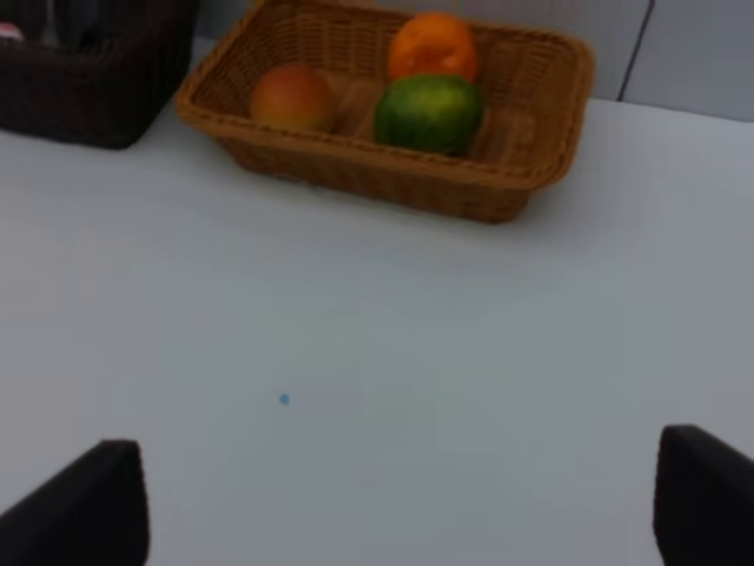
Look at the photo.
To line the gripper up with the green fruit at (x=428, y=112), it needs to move 3.4 cm to the right.
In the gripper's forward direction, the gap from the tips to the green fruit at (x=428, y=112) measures 43.1 cm.
